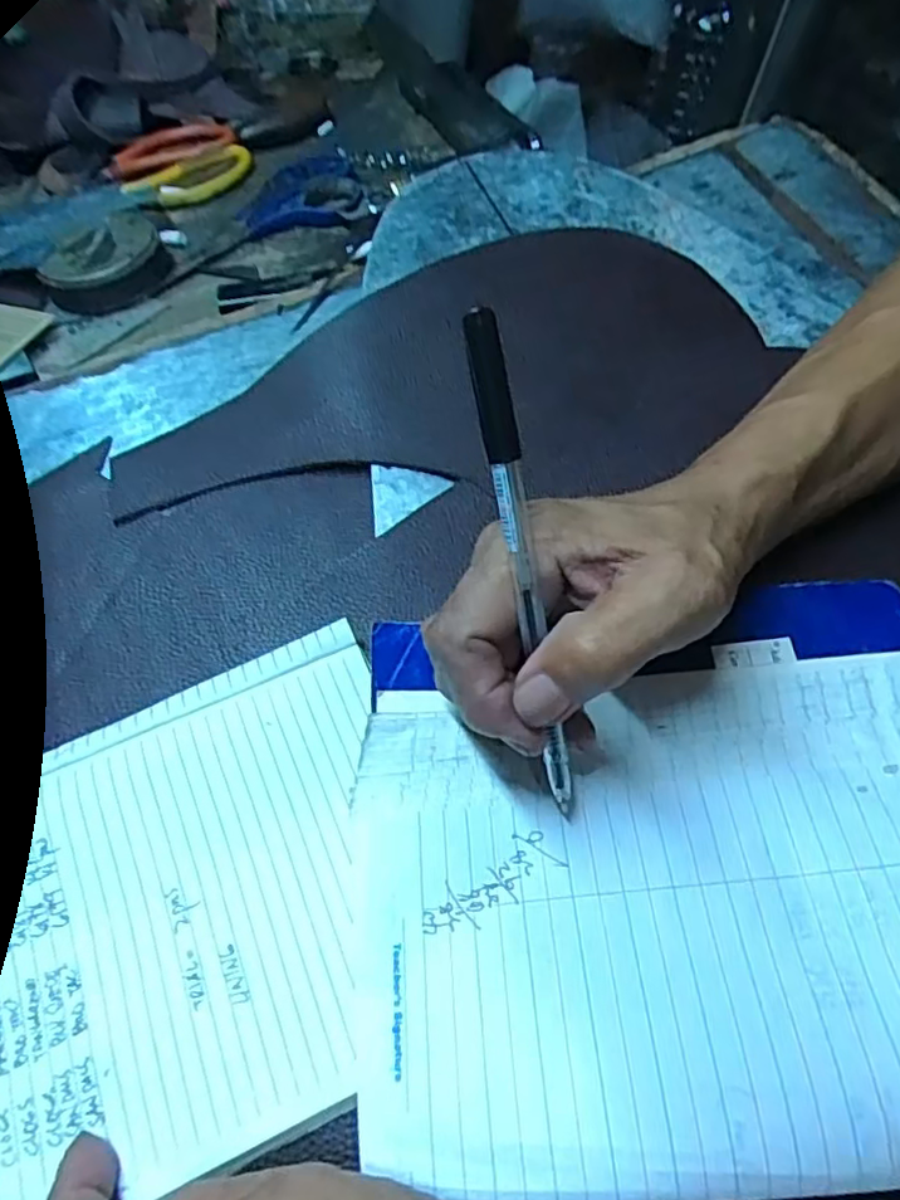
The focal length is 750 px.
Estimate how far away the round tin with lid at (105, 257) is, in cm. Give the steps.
Edge pixels: (48, 297), (160, 237)
Actual size ≈ 8.1 cm
Size in the image = √((160 - 48)² + (297 - 237)²) = 127 px
Depth = focal length × actual size / size in the image = 750 × 8.1 / 127 = 47.8 cm
